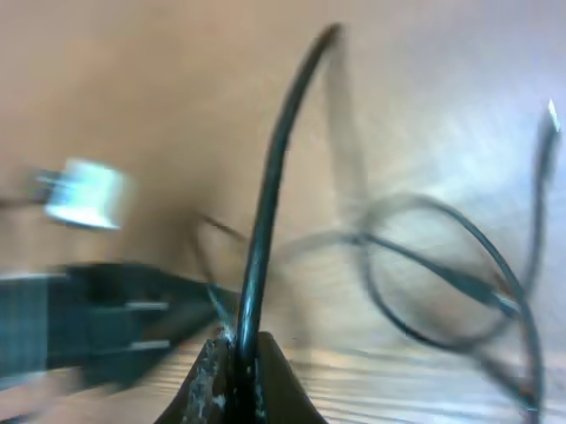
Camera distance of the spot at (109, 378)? approx. 7.7in
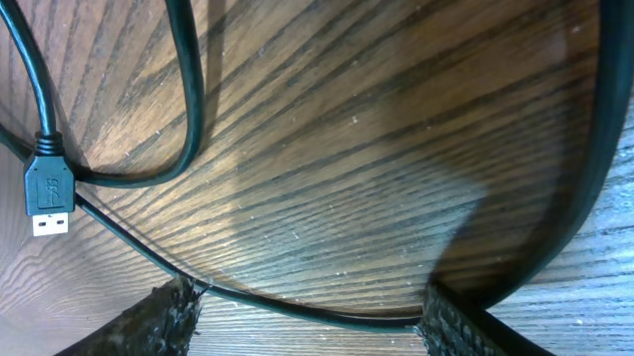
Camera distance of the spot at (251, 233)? approx. 4.6in
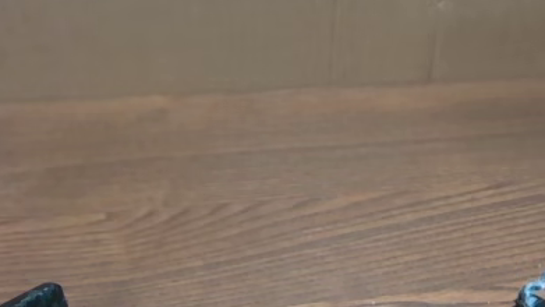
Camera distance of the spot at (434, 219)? approx. 14.9in
